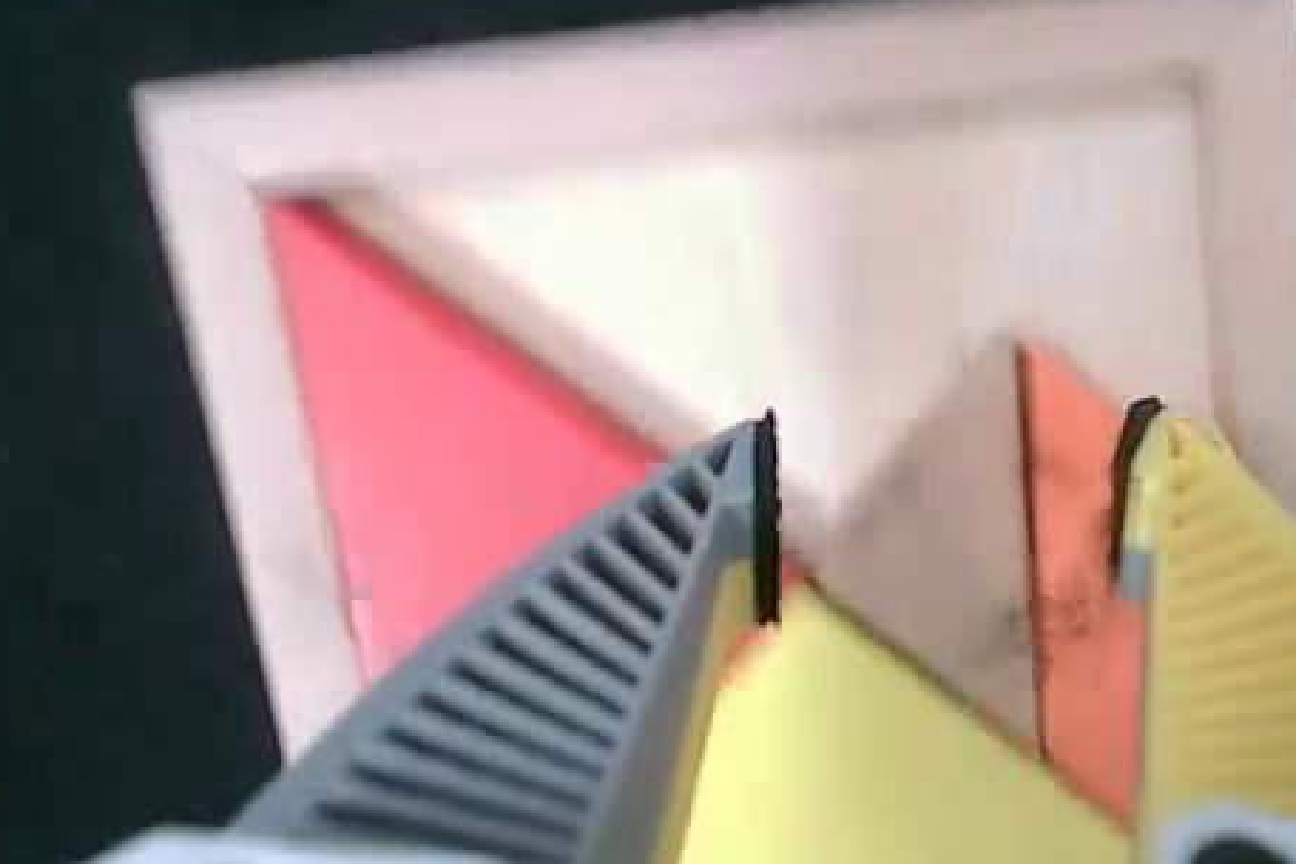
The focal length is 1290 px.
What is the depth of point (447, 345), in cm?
13.7
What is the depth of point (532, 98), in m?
0.13
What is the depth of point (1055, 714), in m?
0.15
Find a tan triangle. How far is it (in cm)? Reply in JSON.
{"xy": [925, 564], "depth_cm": 14.7}
